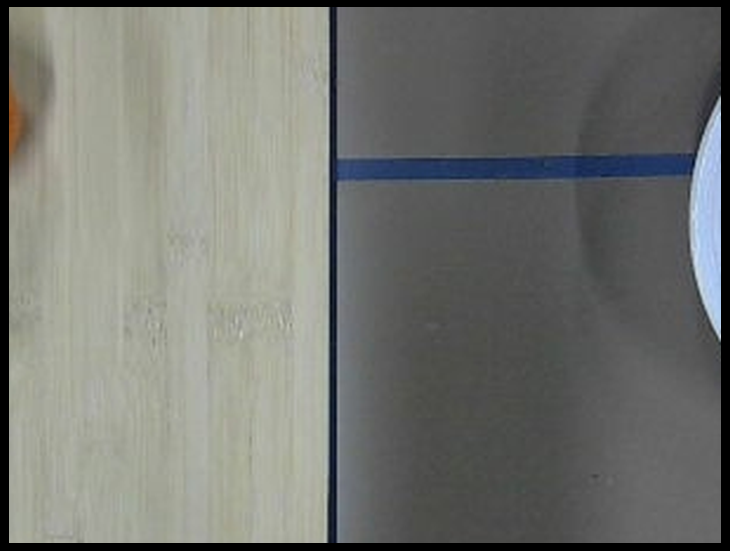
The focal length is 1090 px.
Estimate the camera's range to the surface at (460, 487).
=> Approx. 53.2 cm
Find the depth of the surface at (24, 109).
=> Approx. 48.4 cm
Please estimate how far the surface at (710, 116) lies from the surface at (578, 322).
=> Approx. 11.2 cm
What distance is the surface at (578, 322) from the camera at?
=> Approx. 52.0 cm
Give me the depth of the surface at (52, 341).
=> Approx. 50.3 cm
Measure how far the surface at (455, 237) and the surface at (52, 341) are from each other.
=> Approx. 19.3 cm
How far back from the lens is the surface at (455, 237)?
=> Approx. 51.1 cm
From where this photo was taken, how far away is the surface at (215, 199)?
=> Approx. 49.4 cm
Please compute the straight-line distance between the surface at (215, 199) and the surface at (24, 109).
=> Approx. 9.6 cm
